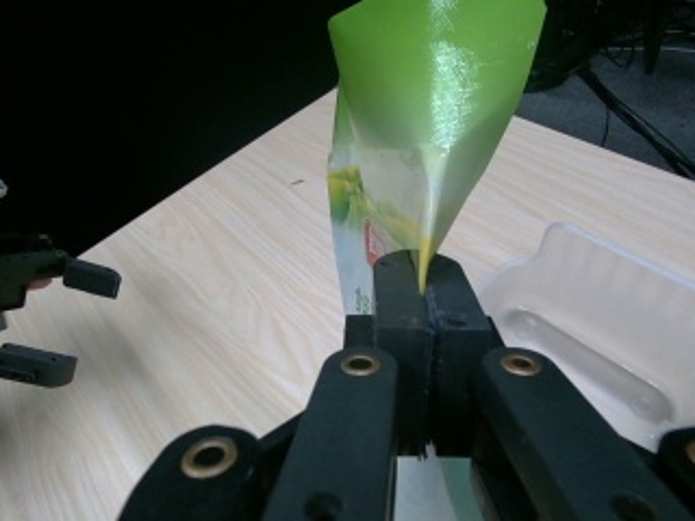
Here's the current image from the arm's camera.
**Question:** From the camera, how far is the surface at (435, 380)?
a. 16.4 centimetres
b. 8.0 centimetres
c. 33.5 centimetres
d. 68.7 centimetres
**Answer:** b

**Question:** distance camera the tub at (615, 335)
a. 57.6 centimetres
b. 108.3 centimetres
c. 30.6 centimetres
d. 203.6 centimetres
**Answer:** c

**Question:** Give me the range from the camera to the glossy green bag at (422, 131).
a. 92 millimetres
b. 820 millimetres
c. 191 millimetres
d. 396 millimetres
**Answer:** a

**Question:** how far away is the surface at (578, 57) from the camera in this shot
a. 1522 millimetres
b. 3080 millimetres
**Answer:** a

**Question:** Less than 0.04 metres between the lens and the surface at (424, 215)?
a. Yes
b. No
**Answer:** b

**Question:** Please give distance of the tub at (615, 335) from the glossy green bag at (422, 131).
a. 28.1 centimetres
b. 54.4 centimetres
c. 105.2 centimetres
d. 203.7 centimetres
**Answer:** a

